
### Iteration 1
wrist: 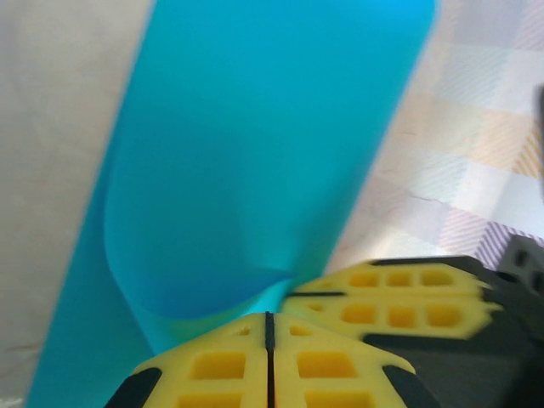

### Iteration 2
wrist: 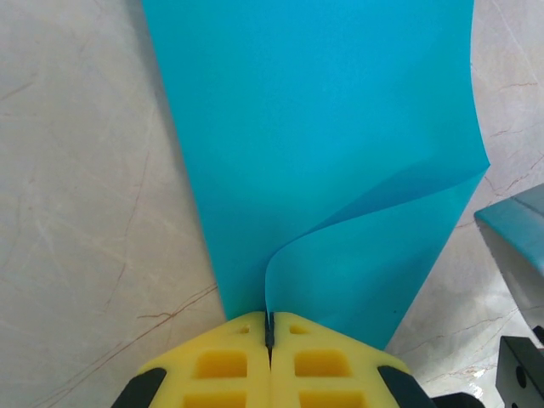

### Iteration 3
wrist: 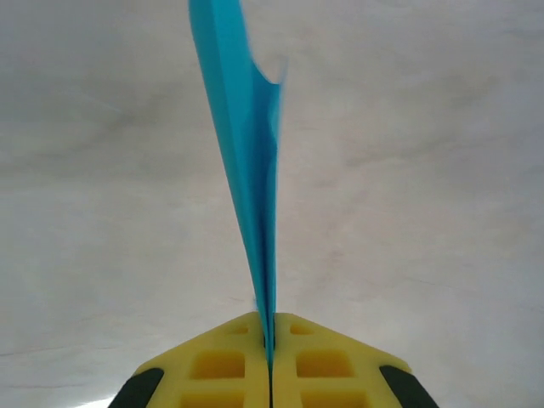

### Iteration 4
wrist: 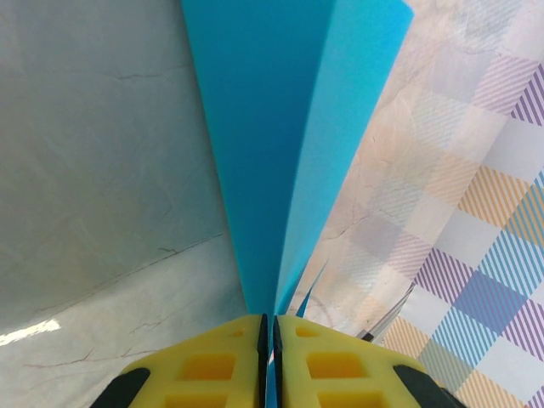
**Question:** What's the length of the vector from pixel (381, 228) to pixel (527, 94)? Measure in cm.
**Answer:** Roughly 45.3 cm.

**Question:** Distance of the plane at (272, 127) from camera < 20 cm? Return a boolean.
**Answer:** true

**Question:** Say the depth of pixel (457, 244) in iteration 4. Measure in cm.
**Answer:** That's 61.3 cm.

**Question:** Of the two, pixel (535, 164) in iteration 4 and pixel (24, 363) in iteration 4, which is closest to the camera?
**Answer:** Pixel (24, 363) in iteration 4, I think.

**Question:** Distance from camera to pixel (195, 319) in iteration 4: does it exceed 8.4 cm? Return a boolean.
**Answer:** true

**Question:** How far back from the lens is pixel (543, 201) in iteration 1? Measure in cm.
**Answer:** Close to 50.1 cm.

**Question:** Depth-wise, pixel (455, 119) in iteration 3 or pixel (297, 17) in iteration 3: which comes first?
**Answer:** Should be pixel (297, 17) in iteration 3.

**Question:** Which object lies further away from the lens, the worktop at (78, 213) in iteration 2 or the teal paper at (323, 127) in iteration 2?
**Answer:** The teal paper.

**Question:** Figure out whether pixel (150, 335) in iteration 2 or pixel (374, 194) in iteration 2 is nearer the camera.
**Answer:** Pixel (150, 335) in iteration 2 is the nearer one.

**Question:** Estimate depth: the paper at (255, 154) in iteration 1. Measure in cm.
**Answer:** Approximately 8.2 cm.

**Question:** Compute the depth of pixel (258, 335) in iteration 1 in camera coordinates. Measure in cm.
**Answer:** The camera is 7.6 cm from pixel (258, 335) in iteration 1.

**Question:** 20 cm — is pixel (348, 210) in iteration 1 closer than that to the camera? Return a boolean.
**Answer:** true

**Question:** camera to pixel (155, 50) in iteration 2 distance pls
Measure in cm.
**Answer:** Looks like 6.2 cm.

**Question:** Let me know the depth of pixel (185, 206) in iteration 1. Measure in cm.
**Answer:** That's 7.2 cm.

